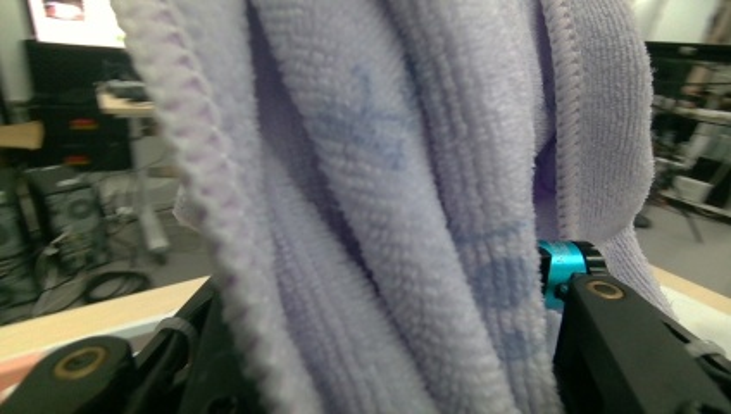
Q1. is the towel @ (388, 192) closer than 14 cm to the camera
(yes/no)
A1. Yes

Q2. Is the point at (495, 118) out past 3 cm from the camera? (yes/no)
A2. Yes

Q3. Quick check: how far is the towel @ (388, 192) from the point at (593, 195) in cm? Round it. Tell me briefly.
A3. Close to 8 cm.

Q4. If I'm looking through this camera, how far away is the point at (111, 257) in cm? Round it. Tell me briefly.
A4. Roughly 149 cm.

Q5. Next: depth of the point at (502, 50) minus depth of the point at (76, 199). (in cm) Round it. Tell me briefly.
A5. -128 cm.

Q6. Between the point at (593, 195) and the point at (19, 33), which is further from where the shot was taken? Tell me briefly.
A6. Probably the point at (19, 33).

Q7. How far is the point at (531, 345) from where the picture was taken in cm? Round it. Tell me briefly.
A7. Depth: 6 cm.

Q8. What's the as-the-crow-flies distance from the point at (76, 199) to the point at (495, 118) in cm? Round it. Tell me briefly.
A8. 166 cm

